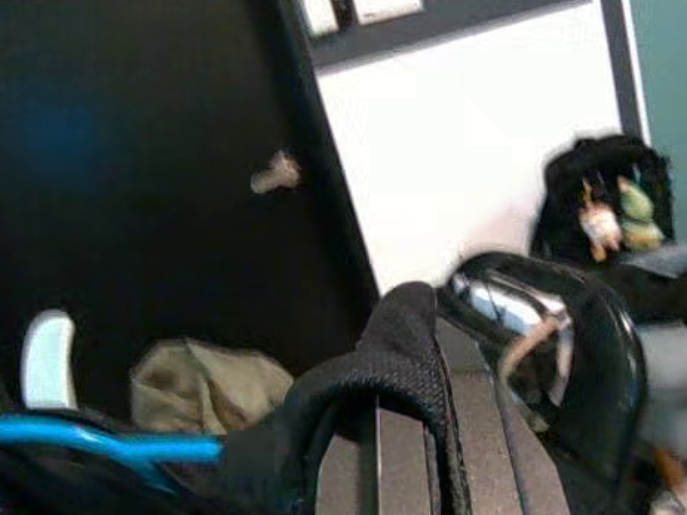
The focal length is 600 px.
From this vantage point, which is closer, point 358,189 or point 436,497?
point 436,497

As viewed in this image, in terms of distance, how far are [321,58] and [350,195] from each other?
0.947 feet

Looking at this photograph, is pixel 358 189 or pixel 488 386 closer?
pixel 488 386

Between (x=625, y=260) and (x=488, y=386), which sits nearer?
(x=488, y=386)

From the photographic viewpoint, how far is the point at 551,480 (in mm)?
70

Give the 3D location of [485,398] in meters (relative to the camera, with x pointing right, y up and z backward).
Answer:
(0.019, -0.019, -0.081)

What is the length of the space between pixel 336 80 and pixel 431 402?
1248 mm

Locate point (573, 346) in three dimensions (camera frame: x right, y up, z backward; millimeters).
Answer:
(246, -95, -633)

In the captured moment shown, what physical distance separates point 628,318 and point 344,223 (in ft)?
2.523

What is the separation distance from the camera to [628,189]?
1.204 m

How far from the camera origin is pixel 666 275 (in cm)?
108.2

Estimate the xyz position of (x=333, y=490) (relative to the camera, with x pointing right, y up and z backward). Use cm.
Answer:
(-0.1, -2.7, -6.9)

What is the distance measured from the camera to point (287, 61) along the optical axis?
4.098 ft

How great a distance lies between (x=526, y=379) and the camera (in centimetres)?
62.9

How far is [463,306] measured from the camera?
2.486ft

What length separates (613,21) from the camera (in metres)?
1.387

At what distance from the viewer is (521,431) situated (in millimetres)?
76

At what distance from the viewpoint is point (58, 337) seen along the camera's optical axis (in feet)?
2.958

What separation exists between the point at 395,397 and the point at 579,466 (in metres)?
0.597

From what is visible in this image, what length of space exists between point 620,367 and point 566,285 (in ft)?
0.395
